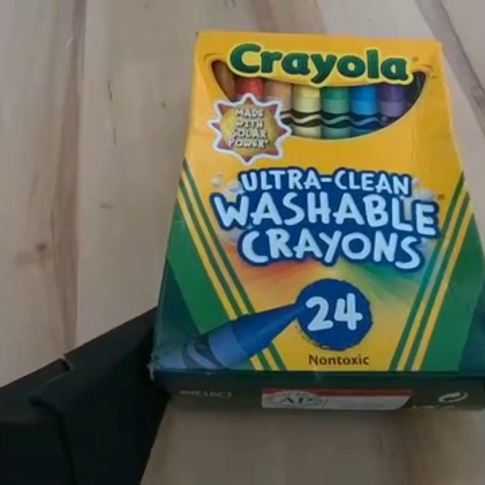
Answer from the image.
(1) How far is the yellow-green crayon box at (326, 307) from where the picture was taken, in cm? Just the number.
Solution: 8.6
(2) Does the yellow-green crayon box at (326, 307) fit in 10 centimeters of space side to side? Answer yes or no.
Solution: yes
